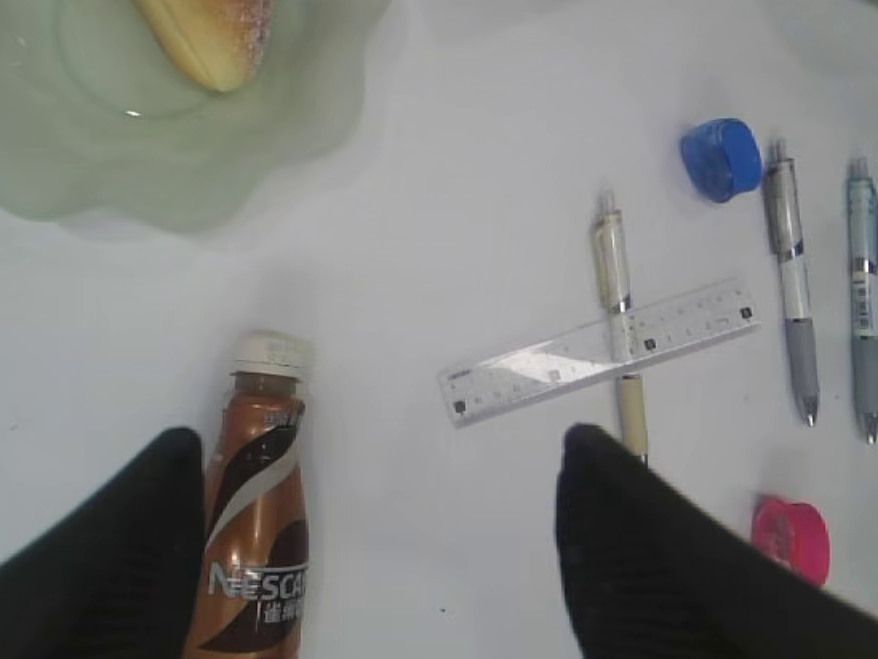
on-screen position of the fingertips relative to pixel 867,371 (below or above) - Below
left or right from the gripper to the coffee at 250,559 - Left
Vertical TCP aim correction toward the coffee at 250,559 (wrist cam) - Down
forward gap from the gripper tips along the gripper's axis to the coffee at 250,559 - 6.3 inches
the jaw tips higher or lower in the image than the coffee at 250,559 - Higher
